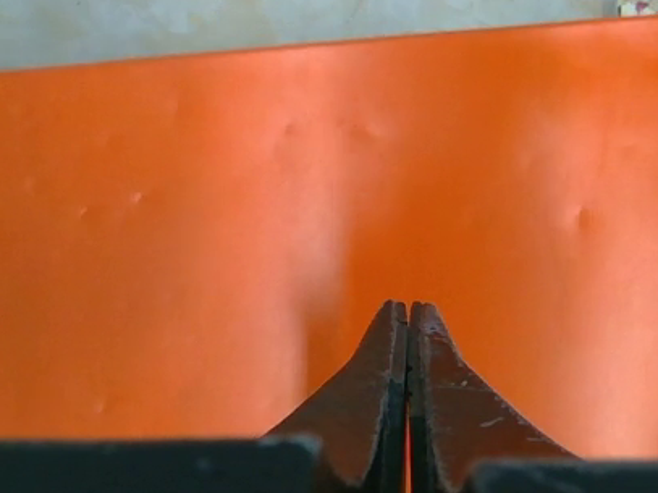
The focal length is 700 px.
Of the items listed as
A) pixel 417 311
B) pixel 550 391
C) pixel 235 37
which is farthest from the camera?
pixel 235 37

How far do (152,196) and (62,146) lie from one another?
0.032 meters

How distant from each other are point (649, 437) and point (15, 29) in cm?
31.9

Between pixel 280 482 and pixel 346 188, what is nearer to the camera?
pixel 280 482

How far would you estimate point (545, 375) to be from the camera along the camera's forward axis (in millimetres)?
200

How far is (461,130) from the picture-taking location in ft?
0.675

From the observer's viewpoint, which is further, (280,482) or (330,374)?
(330,374)

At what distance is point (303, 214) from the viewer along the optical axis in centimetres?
21.1

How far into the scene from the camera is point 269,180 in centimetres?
21.3

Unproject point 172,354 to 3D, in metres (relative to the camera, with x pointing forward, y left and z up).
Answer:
(0.215, 0.046, -0.032)

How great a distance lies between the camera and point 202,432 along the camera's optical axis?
21.5 cm

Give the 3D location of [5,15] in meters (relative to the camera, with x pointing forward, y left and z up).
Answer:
(0.339, 0.149, 0.108)

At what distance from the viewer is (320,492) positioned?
37 millimetres

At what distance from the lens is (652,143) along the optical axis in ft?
0.652

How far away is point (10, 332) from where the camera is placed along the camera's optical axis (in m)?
0.221

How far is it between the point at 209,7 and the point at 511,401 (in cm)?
26.4

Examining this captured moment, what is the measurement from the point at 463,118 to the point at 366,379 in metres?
0.124

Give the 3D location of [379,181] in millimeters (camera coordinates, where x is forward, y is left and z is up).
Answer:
(209, -16, 19)

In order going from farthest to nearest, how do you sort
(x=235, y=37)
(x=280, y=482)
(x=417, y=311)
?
1. (x=235, y=37)
2. (x=417, y=311)
3. (x=280, y=482)

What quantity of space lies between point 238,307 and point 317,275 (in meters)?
0.025

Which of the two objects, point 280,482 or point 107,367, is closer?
point 280,482

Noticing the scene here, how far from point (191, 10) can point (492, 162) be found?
22.1cm

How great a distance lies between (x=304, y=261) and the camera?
211 mm
